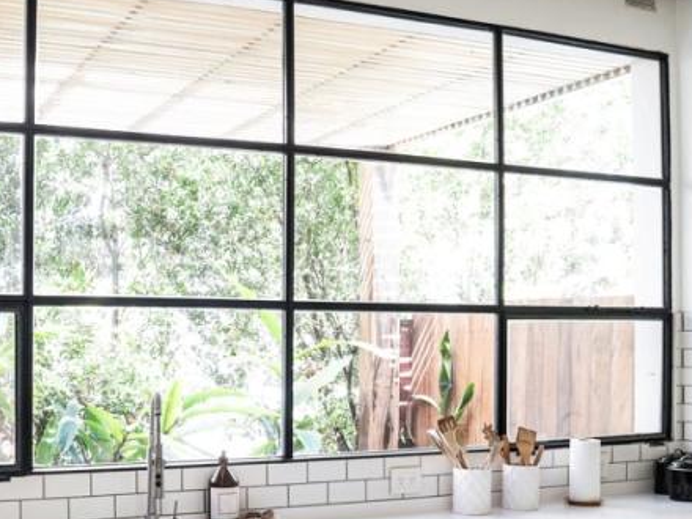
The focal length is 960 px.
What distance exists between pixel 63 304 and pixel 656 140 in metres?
2.76

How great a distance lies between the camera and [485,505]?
3547mm

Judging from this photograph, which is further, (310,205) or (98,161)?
(310,205)

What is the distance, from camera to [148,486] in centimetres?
295

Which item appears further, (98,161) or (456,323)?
(456,323)

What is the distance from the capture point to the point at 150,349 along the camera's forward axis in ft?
11.1

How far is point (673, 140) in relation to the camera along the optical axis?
444 cm

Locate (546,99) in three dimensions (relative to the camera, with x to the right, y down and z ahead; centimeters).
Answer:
(84, -67, 432)

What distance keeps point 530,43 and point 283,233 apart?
1426 millimetres

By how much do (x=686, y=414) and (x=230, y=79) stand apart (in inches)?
96.9

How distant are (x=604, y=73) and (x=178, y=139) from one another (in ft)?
6.85

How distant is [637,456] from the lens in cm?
419

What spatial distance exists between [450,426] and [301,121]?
1.26 meters

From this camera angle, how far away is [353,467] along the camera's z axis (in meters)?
3.44

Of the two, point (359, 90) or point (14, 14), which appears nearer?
point (14, 14)

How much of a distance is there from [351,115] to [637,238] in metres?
1.51

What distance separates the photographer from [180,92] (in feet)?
11.4

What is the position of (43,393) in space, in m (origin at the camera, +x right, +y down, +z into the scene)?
(-1.05, 0.46, 3.23)

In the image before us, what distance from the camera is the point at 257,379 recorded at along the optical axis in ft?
11.9

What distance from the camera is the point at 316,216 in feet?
12.5

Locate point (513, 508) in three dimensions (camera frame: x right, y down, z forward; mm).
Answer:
(625, 939, 3637)
